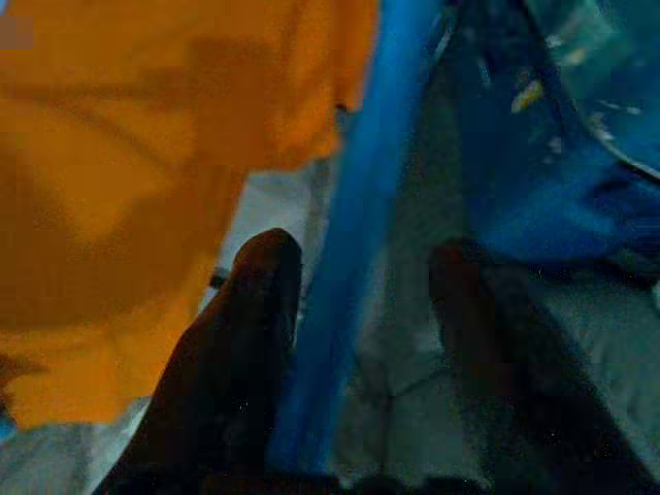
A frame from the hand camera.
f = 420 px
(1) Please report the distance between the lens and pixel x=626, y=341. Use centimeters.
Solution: About 37 centimeters.
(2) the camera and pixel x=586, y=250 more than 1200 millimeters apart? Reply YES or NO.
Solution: NO
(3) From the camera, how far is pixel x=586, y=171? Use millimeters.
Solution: Roughly 399 millimeters from the viewpoint.
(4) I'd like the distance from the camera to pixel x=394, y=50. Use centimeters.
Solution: The camera is 10 centimeters from pixel x=394, y=50.
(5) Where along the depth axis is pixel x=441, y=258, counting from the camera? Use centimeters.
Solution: It's about 10 centimeters away.
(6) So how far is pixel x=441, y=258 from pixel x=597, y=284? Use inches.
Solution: Just about 18 inches.
